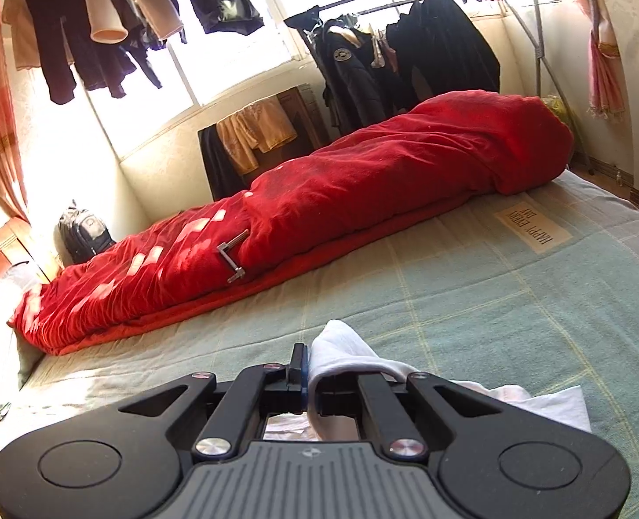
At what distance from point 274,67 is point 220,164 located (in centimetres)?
90.9

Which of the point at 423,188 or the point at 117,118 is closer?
the point at 423,188

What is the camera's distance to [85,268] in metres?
1.106

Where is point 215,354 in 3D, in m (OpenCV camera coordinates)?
(-0.172, 0.155, 0.506)

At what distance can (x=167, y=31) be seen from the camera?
1227 mm

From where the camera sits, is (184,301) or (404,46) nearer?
(184,301)

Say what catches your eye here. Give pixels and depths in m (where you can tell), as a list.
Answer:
- white sleeve cuff (345,350)
- backpack (82,232): 1.485 m
- rolled red quilt (322,203): 0.597 m
- rack (404,4): 1.599 m

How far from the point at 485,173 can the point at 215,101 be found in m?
2.064

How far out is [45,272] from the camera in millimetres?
1183

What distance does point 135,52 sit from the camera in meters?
1.584

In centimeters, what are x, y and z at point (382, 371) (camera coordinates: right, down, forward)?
(2.0, 3.5, 9.7)

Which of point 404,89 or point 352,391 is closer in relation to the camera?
point 352,391

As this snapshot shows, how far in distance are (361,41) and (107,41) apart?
3.575ft

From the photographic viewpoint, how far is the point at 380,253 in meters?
0.564

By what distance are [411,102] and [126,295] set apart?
176.4cm

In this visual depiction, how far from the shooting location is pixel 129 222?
2.179 meters

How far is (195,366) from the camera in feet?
1.640

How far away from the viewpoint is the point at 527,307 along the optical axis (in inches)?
13.18
